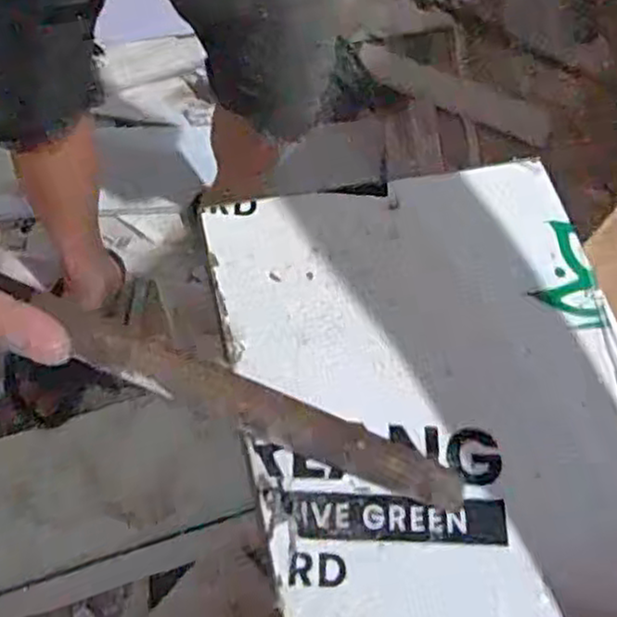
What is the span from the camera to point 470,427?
29.4cm

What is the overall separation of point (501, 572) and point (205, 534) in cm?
77.0

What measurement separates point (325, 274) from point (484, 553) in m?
0.120

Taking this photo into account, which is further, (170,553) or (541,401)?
(170,553)

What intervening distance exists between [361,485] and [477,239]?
119mm

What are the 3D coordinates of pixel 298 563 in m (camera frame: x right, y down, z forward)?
(-0.004, 0.086, 0.266)

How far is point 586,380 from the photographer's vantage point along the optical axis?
0.306 m

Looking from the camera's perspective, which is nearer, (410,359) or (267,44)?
(410,359)

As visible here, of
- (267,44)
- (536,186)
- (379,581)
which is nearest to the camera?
(379,581)

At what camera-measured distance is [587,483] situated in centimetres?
29.1

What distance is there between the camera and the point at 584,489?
0.951ft

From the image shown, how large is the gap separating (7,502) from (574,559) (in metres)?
0.867

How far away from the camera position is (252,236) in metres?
0.310

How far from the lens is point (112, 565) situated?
966 mm

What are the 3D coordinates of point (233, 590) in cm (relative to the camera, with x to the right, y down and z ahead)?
(-9.6, 34.7, 96.9)

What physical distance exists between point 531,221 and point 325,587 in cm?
17.9

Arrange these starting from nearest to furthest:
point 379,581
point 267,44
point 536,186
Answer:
point 379,581
point 536,186
point 267,44

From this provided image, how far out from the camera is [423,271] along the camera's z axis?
0.316 metres

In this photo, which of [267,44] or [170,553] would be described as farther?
[170,553]

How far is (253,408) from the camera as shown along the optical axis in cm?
27.7

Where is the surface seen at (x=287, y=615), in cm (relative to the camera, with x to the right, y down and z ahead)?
(-0.8, 10.1, 26.0)

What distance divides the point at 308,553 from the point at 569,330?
0.461 feet

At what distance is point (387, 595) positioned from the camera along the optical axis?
26.8 cm
